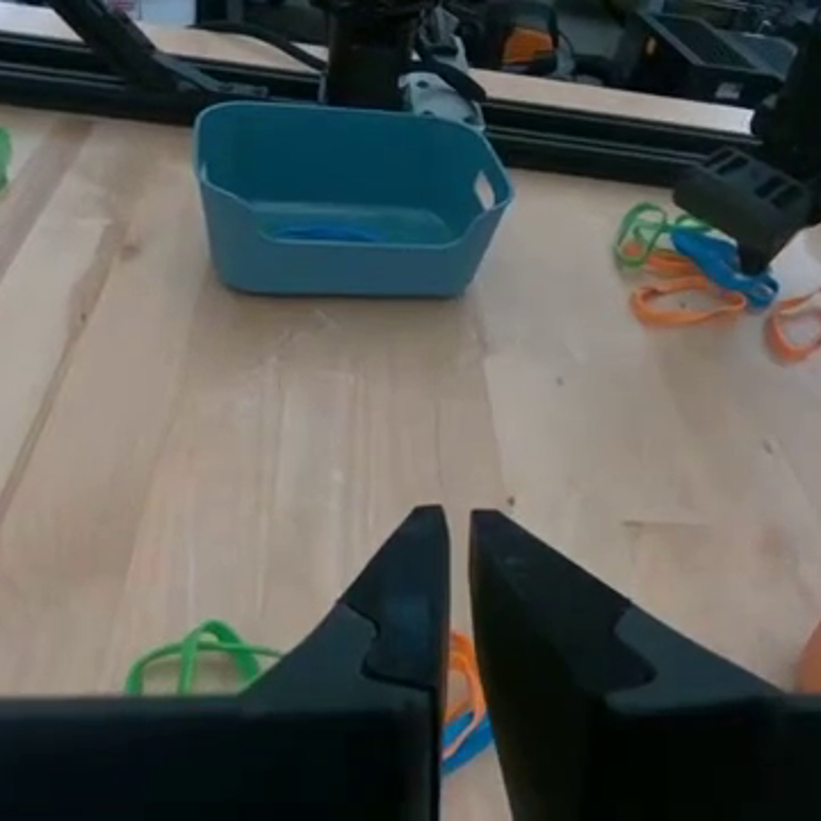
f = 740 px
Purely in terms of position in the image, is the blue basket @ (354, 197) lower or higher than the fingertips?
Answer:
Higher
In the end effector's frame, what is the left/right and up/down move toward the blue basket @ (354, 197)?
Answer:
Left by 2.9 cm, up by 2.2 cm
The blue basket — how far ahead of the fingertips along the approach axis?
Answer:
About 35.2 cm
